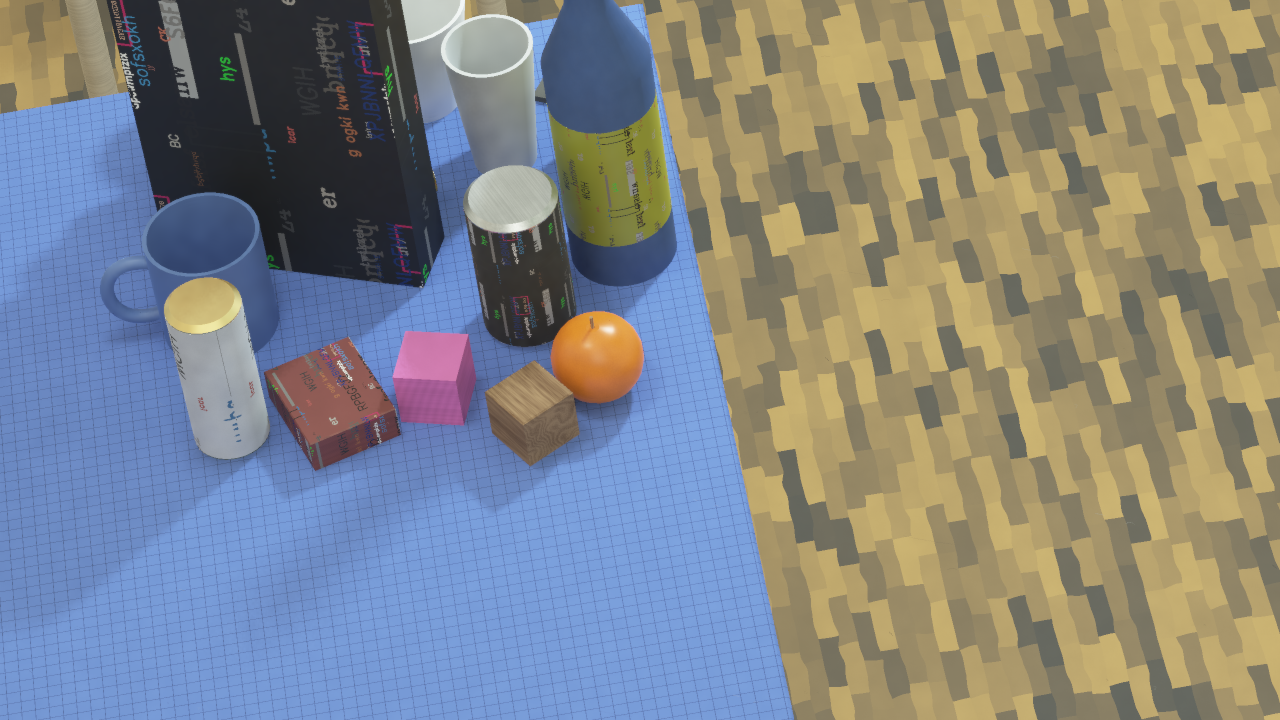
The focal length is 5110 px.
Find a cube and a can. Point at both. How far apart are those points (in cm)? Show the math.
Cube: at (434, 378), depth ≈ 350.9 cm
Can: at (519, 255), depth ≈ 351.2 cm
Offset in the image plane ≈ 10.3 cm
Depth offset = 351.2 − 350.9 = 0.3 cm
Straight-line distance = √(offset in the image plane² + depth offset²) = √(10.3² + 0.3²) = 10.3 cm
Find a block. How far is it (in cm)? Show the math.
Pixel: (532, 413)
Opposite edges: (509, 377), (555, 448)
Size in pixels = √((555 − 509)² + (448 − 377)²) = 85 px
Actual size ≈ 5.8 cm
Depth = focal length × actual size ÷ size in pixels = 5110 × 5.8 ÷ 85 = 348.7 cm
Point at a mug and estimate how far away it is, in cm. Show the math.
Pixel: (201, 252)
Opposite edges: (107, 268), (270, 274)
Size in pixels = √((270 − 107)² + (274 − 268)²) = 163 px
Actual size ≈ 11.4 cm
Depth = focal length × actual size ÷ size in pixels = 5110 × 11.4 ÷ 163 = 357.4 cm
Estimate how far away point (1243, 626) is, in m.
4.429
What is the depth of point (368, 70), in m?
3.485
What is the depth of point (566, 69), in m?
3.481
